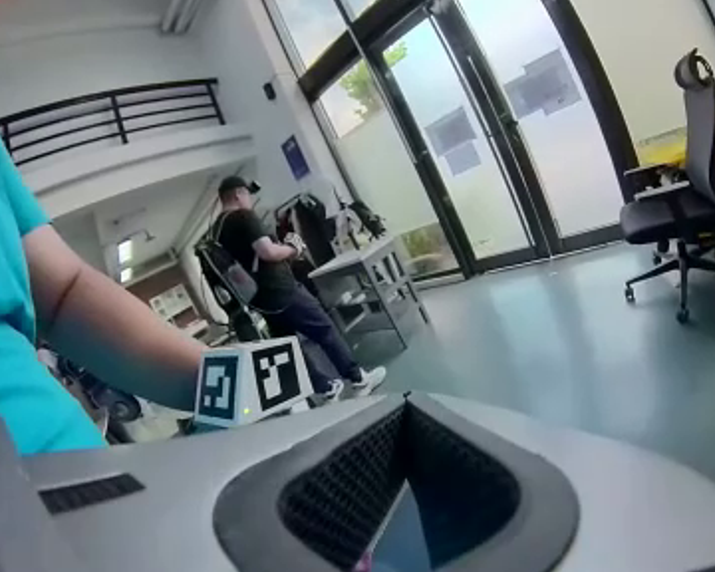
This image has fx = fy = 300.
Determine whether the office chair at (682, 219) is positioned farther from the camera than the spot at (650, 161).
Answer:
No.
